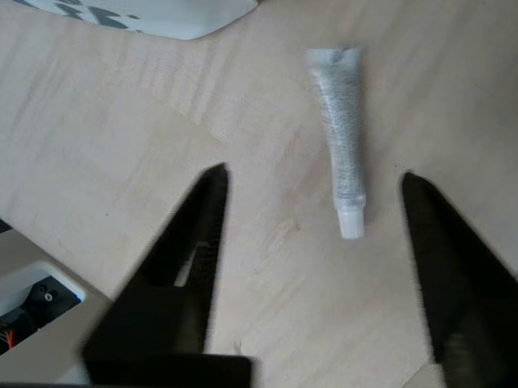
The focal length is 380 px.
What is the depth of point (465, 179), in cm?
14.3
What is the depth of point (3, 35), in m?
0.179
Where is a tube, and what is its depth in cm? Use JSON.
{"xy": [343, 137], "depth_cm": 15.0}
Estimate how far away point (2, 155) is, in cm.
19.8
